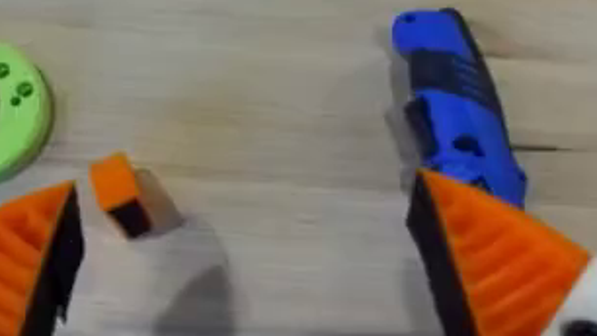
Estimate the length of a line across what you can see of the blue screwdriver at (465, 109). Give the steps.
Real span ≈ 5.2 cm
Edges: (409, 128), (498, 99)
Span in pixels = √((498 - 409)² + (128 - 99)²) = 94 px
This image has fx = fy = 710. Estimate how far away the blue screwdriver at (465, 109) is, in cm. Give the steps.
Distance from the camera = focal length × real span / span in pixels = 710 × 5.2 / 94 = 39.3 cm
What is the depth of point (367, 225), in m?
0.420
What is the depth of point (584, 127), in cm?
44.0
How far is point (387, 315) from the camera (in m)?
0.406
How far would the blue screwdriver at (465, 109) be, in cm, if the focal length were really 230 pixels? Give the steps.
Distance from the camera = focal length × real span / span in pixels = 230 × 5.2 / 94 = 12.7 cm
